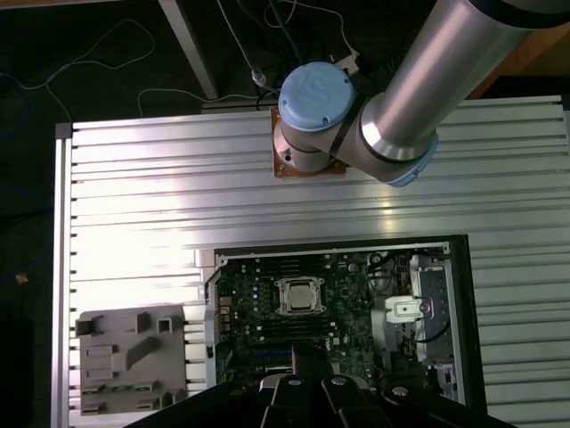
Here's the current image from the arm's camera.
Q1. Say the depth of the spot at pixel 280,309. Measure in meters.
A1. Approx. 0.722 meters

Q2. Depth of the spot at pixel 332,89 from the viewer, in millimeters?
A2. Approx. 552 millimeters

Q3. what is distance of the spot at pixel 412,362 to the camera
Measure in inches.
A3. Approx. 25.8 inches

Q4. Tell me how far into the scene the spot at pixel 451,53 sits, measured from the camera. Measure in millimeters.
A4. Approx. 335 millimeters

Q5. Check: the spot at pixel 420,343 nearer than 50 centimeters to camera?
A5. No

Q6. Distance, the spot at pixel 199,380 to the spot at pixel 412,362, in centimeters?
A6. Approx. 42.8 centimeters

